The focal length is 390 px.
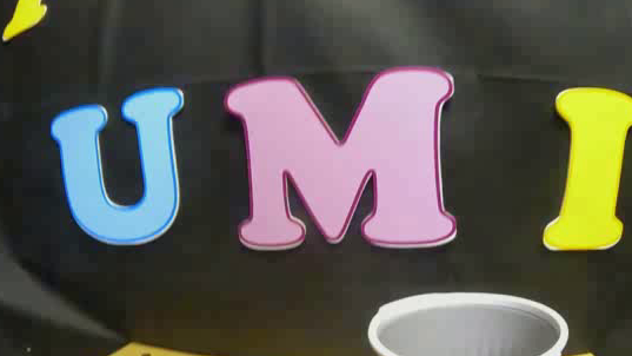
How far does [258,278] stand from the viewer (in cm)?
62.8

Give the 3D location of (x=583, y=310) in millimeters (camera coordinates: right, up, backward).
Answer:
(480, -260, -511)

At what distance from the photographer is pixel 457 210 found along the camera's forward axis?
0.54 meters

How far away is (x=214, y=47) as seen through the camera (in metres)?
0.56

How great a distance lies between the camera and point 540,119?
1.598ft

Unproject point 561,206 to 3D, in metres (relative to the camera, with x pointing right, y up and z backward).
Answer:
(0.385, -0.042, -0.498)

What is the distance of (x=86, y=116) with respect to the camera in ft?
2.00

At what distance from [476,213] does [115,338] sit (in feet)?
2.71

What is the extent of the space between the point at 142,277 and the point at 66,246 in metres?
0.20

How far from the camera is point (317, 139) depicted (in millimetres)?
554

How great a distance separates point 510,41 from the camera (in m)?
0.48

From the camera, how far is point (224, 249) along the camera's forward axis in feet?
2.06

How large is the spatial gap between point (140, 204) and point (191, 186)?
11.4 cm

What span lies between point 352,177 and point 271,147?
5.26 inches

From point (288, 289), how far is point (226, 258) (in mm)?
125

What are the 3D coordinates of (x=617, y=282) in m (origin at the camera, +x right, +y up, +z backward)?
(0.538, -0.197, -0.488)

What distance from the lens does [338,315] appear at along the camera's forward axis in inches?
24.10

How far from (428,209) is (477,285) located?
6.84 inches
